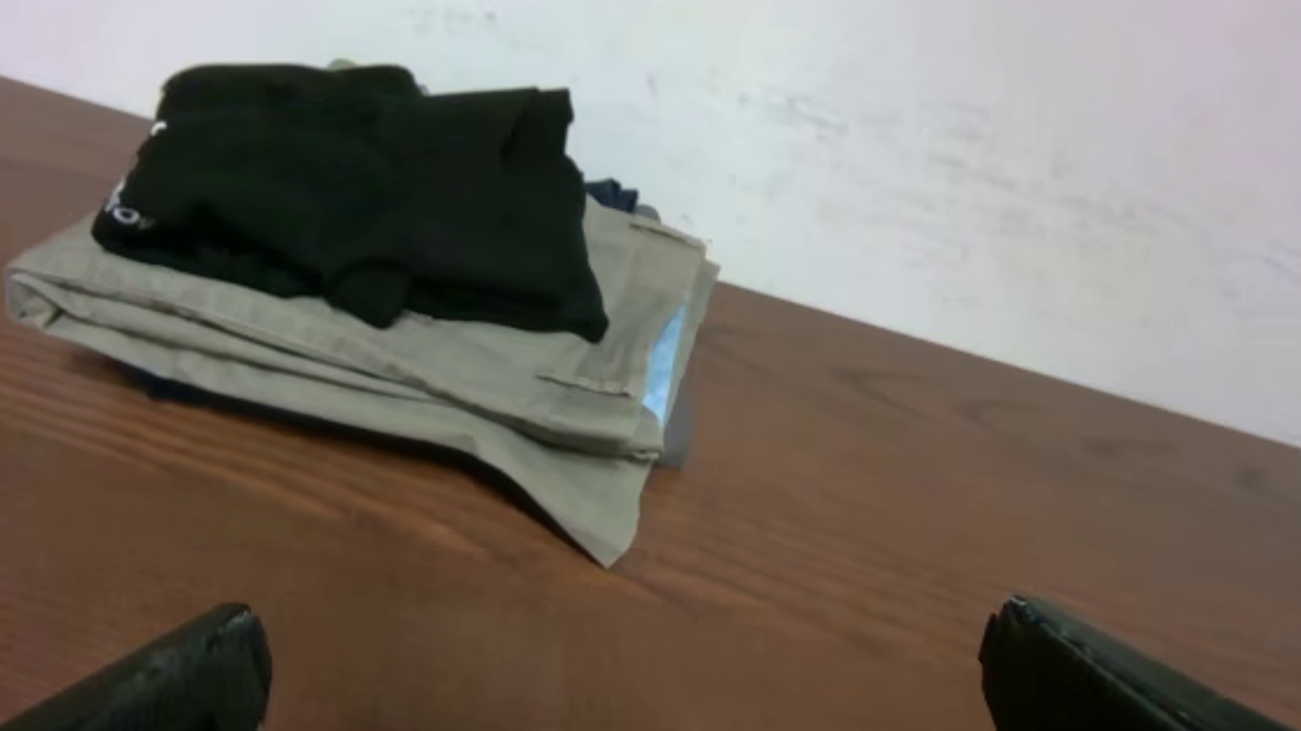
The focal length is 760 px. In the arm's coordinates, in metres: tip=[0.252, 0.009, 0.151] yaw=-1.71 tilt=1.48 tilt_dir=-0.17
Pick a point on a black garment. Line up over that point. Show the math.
Black garment: pixel (329, 183)
Where the gripper would land: below the image
Offset right in the image ≈ -0.118 m
Offset up in the image ≈ 0.259 m
Image right, in the arm's axes = (cos(yaw), sin(yaw)) = (cos(-1.71), sin(-1.71)) = (-0.139, -0.990)
Image up, in the arm's axes = (-sin(yaw), cos(yaw)) = (0.990, -0.139)
Move = offset right * image right + offset up * image up = -0.118 * (-0.139, -0.990) + 0.259 * (0.990, -0.139) = (0.273, 0.081) m
New position = tip + move = (0.252, 0.009) + (0.273, 0.081) = (0.525, 0.090) m
Distance to move = sqrt(0.273^2 + 0.081^2) = 0.285 m
Lined up before moving (within 0.02 m)? 0.285 >= 0.02, so no
